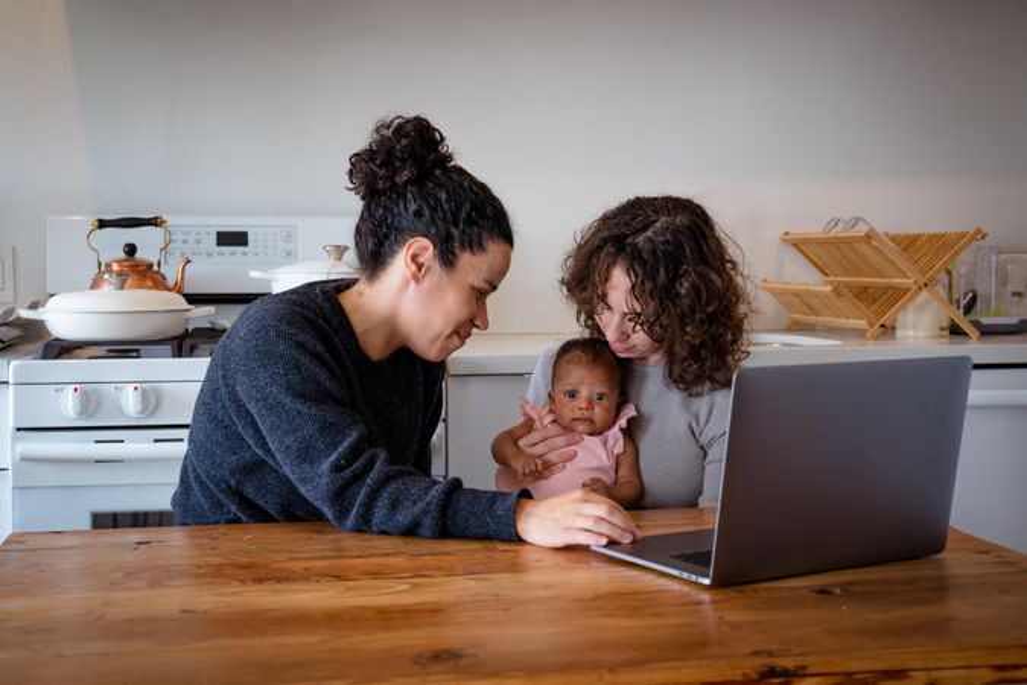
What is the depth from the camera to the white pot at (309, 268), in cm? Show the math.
Edges: (248, 273), (347, 253)
Physical span across the line of sight ≈ 23.1 cm
Span in pixels = √((347 − 248)² + (273 − 253)²) = 101 px
Focal length ≈ 1160 px
Distance from the camera = focal length × physical span / span in pixels = 1160 × 23.1 / 101 = 265.3 cm
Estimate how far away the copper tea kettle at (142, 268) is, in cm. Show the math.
Edges: (95, 258), (190, 259)
Physical span across the line of sight ≈ 21.7 cm
Span in pixels = √((190 − 95)² + (259 − 258)²) = 95 px
Distance from the camera = focal length × physical span / span in pixels = 1160 × 21.7 / 95 = 265.0 cm
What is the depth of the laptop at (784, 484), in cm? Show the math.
Edges: (596, 548), (948, 525)
Physical span across the line of sight ≈ 36.9 cm
Span in pixels = √((948 − 596)² + (548 − 525)²) = 353 px
Distance from the camera = focal length × physical span / span in pixels = 1160 × 36.9 / 353 = 121.3 cm
